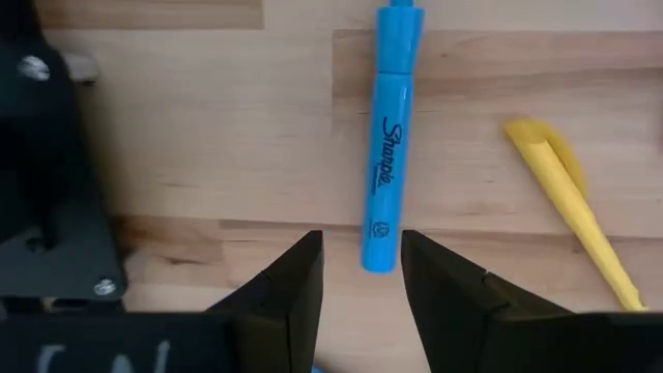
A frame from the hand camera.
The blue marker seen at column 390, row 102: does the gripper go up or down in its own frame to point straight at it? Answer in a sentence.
It's up.
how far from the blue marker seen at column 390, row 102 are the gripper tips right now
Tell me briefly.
2.4 in.
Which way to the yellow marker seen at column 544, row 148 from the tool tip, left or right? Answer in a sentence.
It's right for the yellow marker seen at column 544, row 148.
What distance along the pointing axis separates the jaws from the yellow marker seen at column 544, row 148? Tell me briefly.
1.8 in or so.
